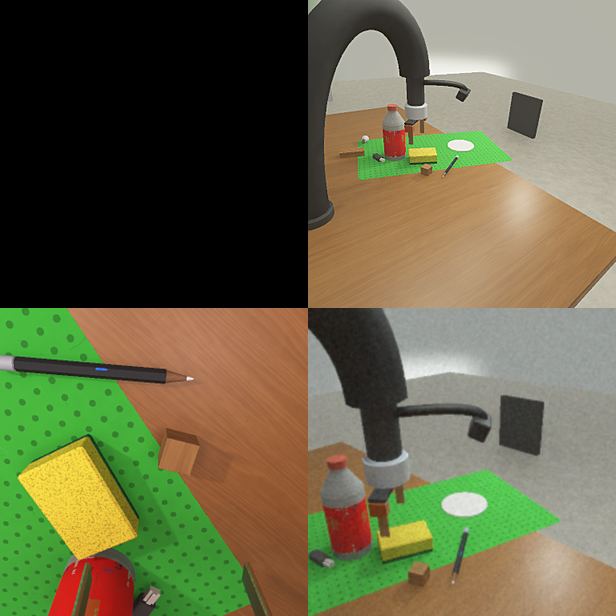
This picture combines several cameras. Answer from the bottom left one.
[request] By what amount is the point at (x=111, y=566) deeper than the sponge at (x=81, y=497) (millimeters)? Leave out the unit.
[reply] 36
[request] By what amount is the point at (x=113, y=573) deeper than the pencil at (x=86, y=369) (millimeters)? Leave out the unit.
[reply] 46
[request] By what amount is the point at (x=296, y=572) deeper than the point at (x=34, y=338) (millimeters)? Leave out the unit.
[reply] 84
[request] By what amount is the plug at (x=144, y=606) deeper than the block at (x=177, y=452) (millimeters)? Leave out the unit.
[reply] 74
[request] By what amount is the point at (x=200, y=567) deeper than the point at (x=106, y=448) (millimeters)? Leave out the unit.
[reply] 49
